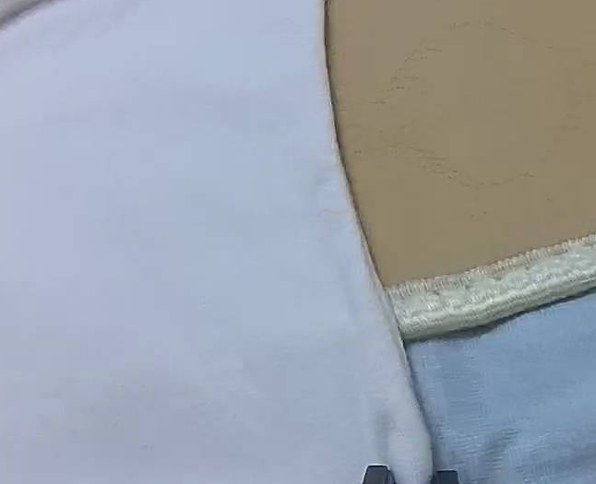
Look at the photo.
> Check which of the spot at pixel 285,23 and the spot at pixel 488,53 is farther from the camera.
Options: the spot at pixel 488,53 | the spot at pixel 285,23
the spot at pixel 285,23
> Quick check: how far is the spot at pixel 373,63 from the spot at pixel 19,301?
Options: 11cm | 22cm | 7cm | 15cm
15cm
> Is the spot at pixel 19,301 or is the spot at pixel 282,280 the farther one from the camera?
Options: the spot at pixel 282,280 | the spot at pixel 19,301
the spot at pixel 19,301
> depth from camera for the spot at pixel 344,193
Options: 45cm | 22cm
22cm
> Next: the spot at pixel 341,252 or the spot at pixel 373,63, which is closer to the camera?
Options: the spot at pixel 341,252 | the spot at pixel 373,63
the spot at pixel 341,252
